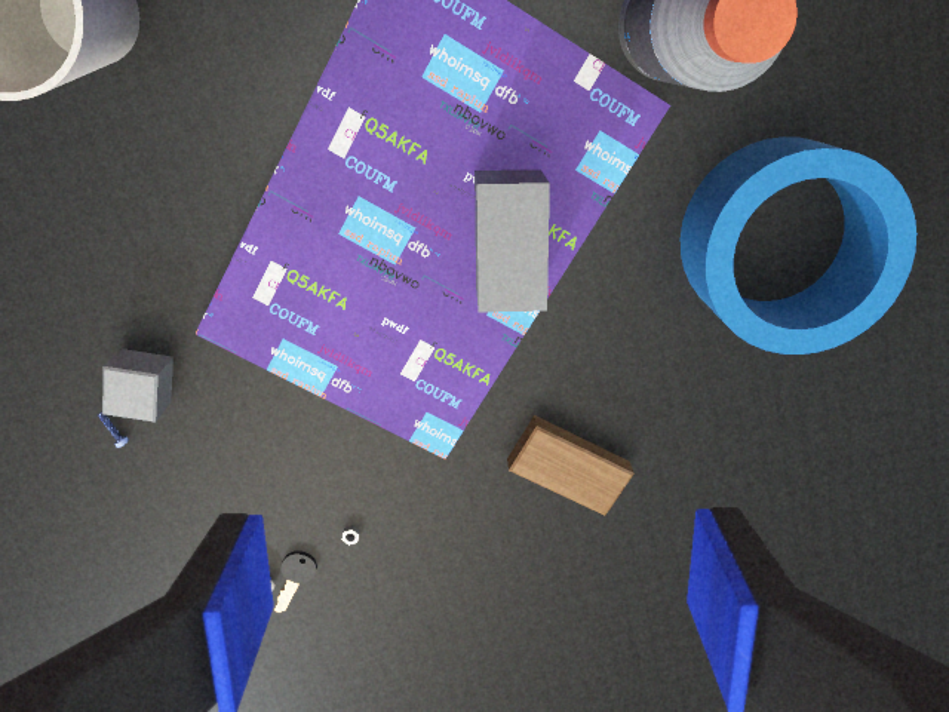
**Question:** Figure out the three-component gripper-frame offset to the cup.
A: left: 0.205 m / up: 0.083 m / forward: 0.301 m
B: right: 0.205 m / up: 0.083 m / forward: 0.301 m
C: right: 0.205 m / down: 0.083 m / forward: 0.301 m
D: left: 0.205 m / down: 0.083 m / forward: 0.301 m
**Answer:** A

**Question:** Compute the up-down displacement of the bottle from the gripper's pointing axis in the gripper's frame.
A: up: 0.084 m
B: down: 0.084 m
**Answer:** A

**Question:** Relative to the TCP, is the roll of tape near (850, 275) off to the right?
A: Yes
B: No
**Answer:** A

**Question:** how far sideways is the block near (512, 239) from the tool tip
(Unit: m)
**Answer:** Right: 0.017 m.

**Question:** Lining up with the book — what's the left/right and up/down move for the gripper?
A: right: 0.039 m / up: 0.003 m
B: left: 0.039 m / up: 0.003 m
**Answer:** B

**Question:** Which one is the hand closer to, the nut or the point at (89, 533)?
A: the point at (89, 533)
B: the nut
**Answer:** B

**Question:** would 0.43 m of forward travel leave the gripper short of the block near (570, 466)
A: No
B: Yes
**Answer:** A

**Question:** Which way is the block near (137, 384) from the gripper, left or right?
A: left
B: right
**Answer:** A

